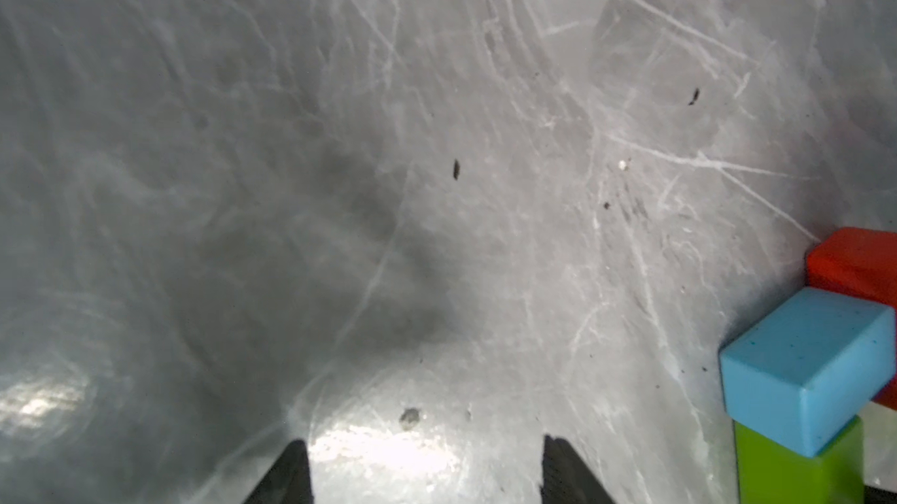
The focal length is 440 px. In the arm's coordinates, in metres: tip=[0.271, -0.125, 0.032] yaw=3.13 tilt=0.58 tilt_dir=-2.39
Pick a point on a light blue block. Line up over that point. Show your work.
Light blue block: pixel (812, 361)
Spot straight below the gripper: (407, 412)
Offset right in the picture ≈ 0.137 m
Offset up in the picture ≈ -0.002 m
Picture right, in the arm's axes = (cos(yaw), sin(yaw)) = (cos(3.13), sin(3.13)) = (-1.000, 0.012)
Picture up, in the arm's axes = (-sin(yaw), cos(yaw)) = (-0.012, -1.000)
Move = offset right × picture right + offset up × picture up = 0.137 × (-1.000, 0.012) + (-0.002) × (-0.012, -1.000) = (-0.137, 0.004) m
Goal = tip + move = (0.271, -0.125) + (-0.137, 0.004) = (0.134, -0.121) m
Distance to move = √((-0.137)² + 0.004²) = 0.137 m
Lined up before the move (within 0.02 m)? 0.137 ≥ 0.02, so no
